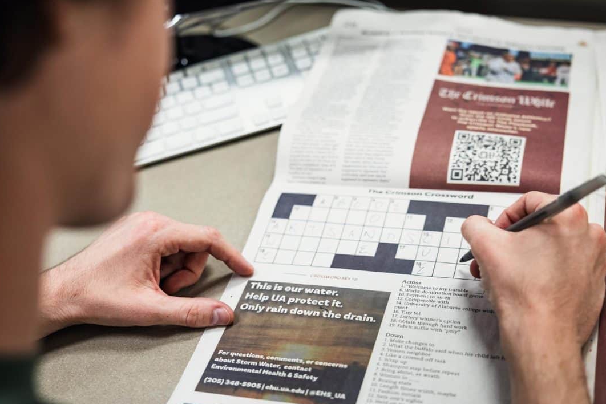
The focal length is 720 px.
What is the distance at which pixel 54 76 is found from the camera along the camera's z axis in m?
0.36

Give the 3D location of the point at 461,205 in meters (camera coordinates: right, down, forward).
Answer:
(0.18, 0.00, 0.80)

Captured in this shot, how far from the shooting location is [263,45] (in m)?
1.14

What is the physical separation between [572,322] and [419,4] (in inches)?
30.4

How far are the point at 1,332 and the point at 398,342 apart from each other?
38 centimetres

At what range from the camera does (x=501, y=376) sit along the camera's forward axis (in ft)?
2.05

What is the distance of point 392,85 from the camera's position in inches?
38.9

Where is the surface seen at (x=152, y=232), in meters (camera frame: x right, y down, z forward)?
(-0.16, 0.03, 0.78)

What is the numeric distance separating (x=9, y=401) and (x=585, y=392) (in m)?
0.44

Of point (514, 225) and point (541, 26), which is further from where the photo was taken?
point (541, 26)

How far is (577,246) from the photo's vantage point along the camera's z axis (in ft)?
2.16

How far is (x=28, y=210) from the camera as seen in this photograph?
0.38m

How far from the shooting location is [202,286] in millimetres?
780

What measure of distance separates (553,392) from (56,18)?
0.46 m

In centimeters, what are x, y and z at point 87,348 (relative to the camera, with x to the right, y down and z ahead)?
(-22, 15, 73)

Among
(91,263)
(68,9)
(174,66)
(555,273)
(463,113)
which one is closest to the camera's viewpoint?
(68,9)

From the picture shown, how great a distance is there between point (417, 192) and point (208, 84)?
0.39 metres

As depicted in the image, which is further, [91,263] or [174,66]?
[174,66]

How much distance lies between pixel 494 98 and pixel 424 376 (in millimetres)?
447

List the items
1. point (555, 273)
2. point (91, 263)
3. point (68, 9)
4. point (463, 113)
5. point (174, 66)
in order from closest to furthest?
point (68, 9) < point (555, 273) < point (91, 263) < point (463, 113) < point (174, 66)

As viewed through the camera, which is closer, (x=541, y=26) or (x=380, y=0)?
(x=541, y=26)

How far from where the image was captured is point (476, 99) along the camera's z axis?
3.11ft

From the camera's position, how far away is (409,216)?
0.81 meters
